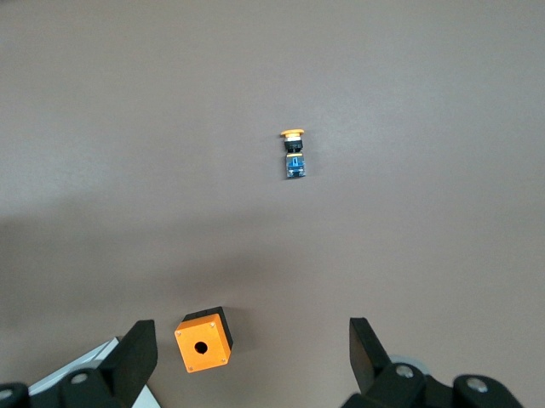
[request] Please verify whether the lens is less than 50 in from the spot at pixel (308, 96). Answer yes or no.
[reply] Yes
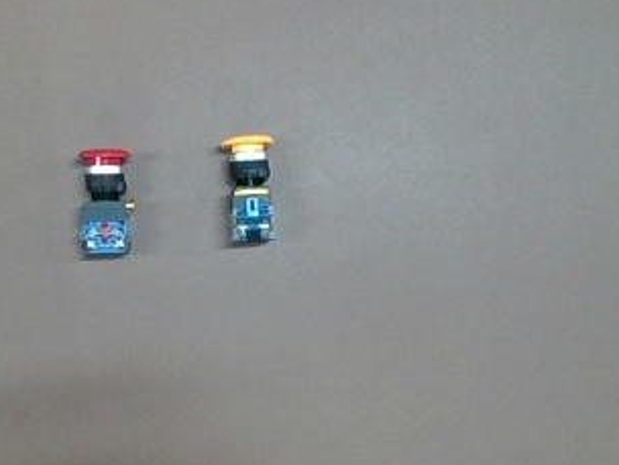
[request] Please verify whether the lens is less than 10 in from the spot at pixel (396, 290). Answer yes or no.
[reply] No
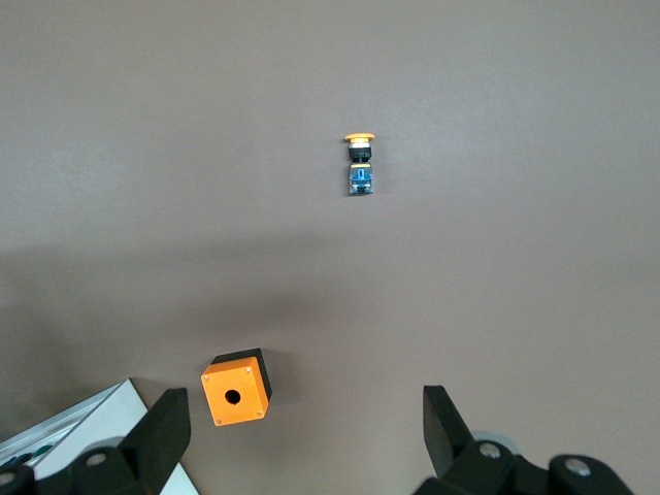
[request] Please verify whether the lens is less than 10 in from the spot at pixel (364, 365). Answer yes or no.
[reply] No
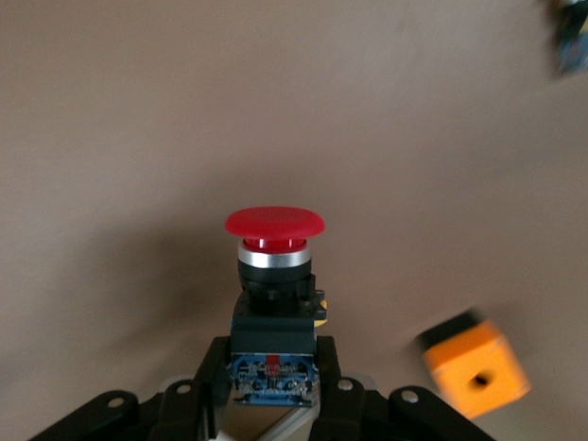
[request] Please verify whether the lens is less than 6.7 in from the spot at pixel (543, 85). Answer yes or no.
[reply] No
